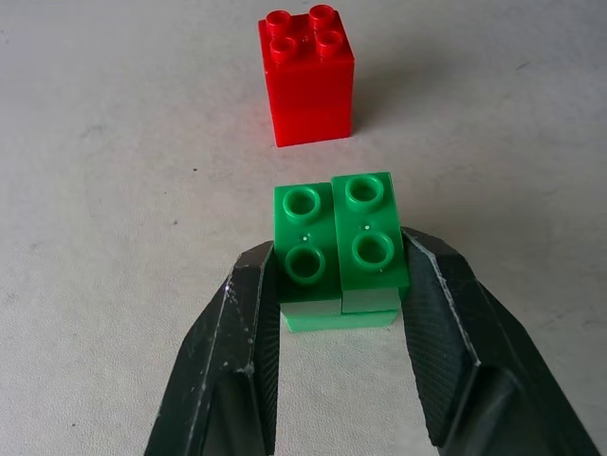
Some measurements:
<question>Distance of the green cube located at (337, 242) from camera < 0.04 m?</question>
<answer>No</answer>
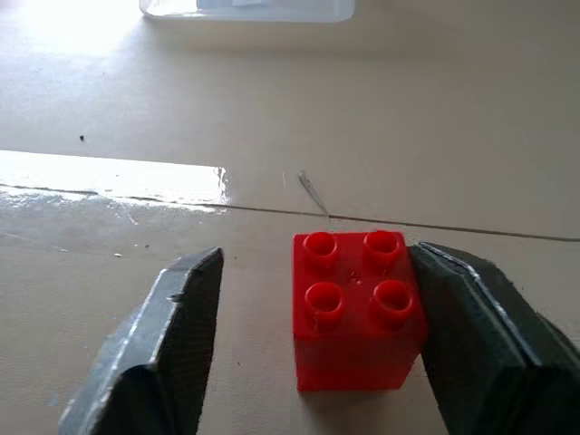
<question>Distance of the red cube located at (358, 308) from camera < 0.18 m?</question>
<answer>Yes</answer>
